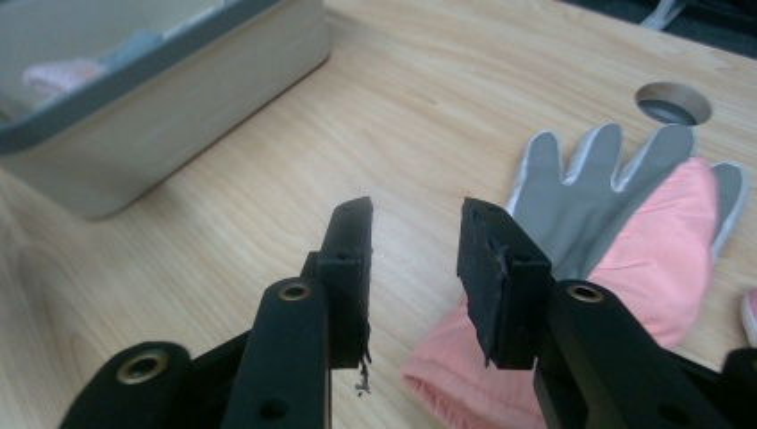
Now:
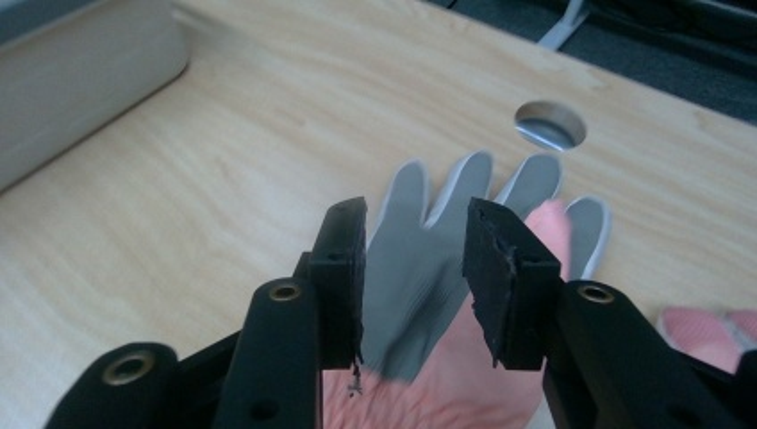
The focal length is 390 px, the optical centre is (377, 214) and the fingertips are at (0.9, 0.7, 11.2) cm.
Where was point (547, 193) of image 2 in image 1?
[681, 159]
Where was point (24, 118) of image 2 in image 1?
[223, 94]
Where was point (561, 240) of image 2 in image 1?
[709, 192]
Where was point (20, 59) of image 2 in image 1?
[230, 46]
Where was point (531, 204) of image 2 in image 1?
[666, 167]
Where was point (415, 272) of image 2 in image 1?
[564, 218]
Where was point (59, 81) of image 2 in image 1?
[249, 64]
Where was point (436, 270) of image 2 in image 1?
[583, 217]
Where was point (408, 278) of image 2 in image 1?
[558, 222]
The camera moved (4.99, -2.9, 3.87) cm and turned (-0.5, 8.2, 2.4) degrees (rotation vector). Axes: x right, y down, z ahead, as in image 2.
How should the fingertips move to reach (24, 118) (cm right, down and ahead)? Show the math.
Same point in image 1: (223, 94)
Lens distortion: small
Without the rotation = (223, 94) rotated by (0.5, -8.2, -2.4) degrees = (148, 90)
Shift in x = 148 - 24 = 124 px
Pixels from centre = 148 - 377 = -229 px
Depth = (focal length × move right - pixels from centre × move ahead) / shift = (390 × 4.99 - (-229) × 3.87) / 124 = (1946.1 - (-886.23)) / 124 = 2832.33 / 124 = 22.8 cm
Right of the camera ≈ -20.9 cm
Down from the camera ≈ -5.6 cm
From the fingertips = (right, down, depth) - fingertips = (-20.9, -5.6, 22.8) - (0.9, 0.7, 11.2) = (-21.8, -6.3, 11.6) cm
Between the fingers? no
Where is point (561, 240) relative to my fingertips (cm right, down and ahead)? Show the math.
Same point in image 1: (709, 192)
Lens distortion: small
Without the rotation = (709, 192) rotated by (0.5, -8.2, -2.4) degrees = (622, 180)
Shift in x = 622 - 561 = 61 px
Pixels from centre = 622 - 377 = 245 px
Depth = (focal length × move right - pixels from centre × move ahead) / shift = (390 × 4.99 - 245 × 3.87) / 61 = (1946.1 - 948.15) / 61 = 997.95 / 61 = 16.4 cm
Right of the camera = (x - centre x) × depth / focal length = (561 - 377) × 16.4 / 390 = 7.7 cm
Down from the camera = (y - centre y) × depth / focal length = (240 - 214) × 16.4 / 390 = 1.1 cm
From the fingertips = (right, down, depth) - fingertips = (7.7, 1.1, 16.4) - (0.9, 0.7, 11.2) = (6.8, 0.4, 5.2) cm
Between the fingers? no
